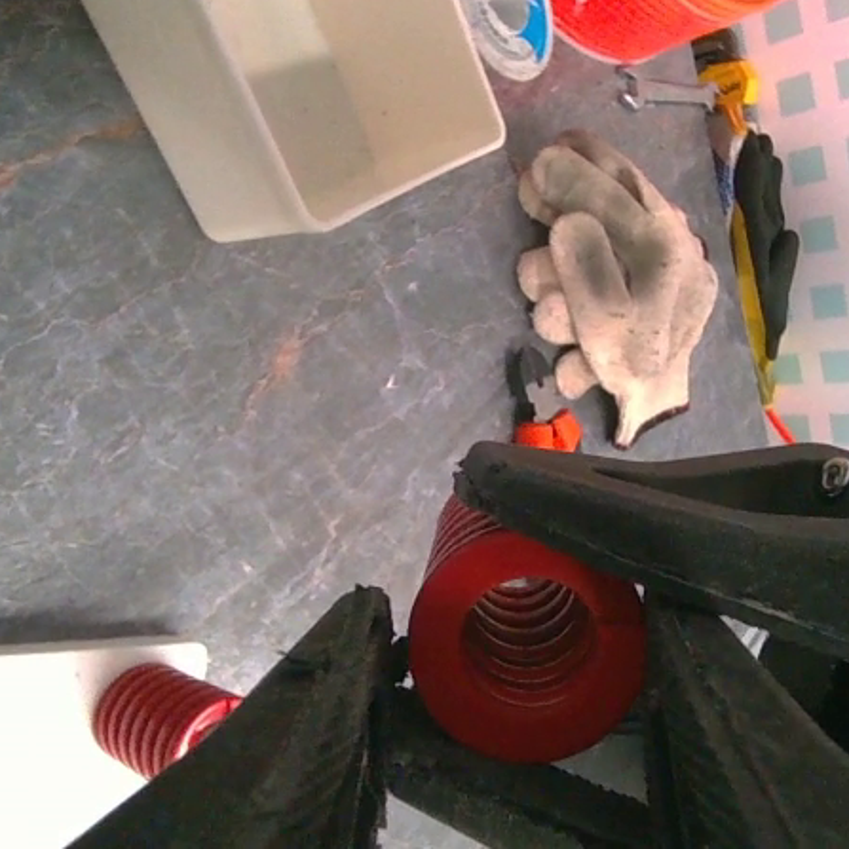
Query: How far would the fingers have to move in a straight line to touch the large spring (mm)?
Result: 5 mm.
